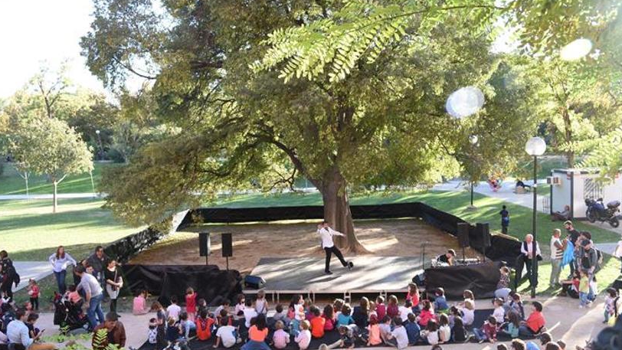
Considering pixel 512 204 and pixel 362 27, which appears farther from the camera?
pixel 512 204

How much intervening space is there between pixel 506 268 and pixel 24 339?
11.0m

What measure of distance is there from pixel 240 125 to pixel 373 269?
7.65 metres

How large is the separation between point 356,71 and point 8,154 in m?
61.1

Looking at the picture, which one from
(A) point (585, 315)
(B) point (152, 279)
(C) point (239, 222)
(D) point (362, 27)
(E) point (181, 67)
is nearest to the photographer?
(D) point (362, 27)

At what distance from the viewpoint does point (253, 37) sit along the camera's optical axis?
1877cm

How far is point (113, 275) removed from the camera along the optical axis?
1480 cm

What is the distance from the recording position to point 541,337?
9350mm

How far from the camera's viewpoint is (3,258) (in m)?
15.6

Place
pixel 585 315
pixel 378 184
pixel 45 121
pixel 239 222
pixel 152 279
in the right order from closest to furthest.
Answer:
pixel 585 315 < pixel 152 279 < pixel 378 184 < pixel 239 222 < pixel 45 121

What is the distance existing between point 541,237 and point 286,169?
12005 millimetres

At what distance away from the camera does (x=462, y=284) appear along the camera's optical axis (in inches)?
597

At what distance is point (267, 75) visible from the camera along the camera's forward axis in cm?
1704

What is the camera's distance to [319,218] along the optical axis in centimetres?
3197

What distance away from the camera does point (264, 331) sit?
1182 cm

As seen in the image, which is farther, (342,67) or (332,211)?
(332,211)

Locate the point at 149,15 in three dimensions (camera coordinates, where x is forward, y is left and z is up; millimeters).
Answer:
(20886, 6069, 5997)

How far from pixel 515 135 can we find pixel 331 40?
18136 mm

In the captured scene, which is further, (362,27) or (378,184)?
(378,184)

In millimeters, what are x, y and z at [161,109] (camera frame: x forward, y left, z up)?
(24388, 6577, 2859)

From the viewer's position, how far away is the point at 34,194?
52.6m

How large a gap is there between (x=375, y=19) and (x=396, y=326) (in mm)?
10226

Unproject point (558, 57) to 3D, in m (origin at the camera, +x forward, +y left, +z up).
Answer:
(3.74, -1.65, 0.79)
